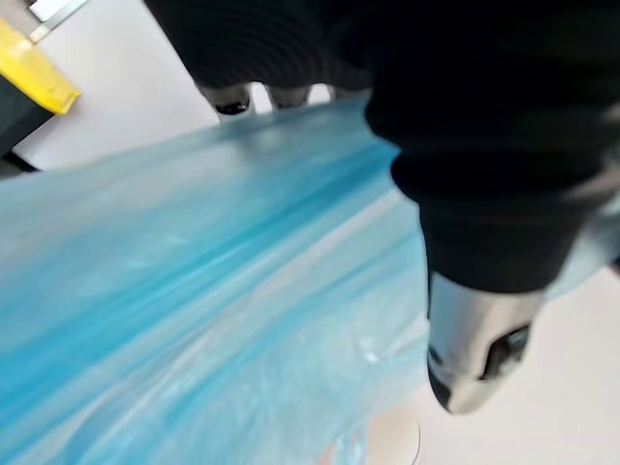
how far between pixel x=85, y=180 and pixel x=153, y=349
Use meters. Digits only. 0.090
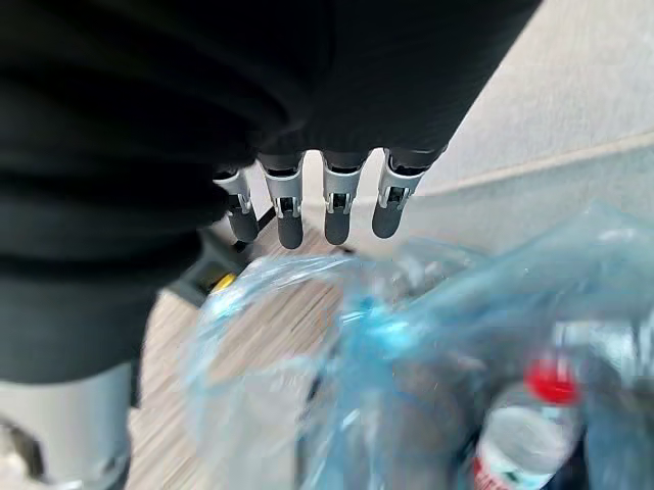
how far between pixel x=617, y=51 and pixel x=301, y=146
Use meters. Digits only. 0.162
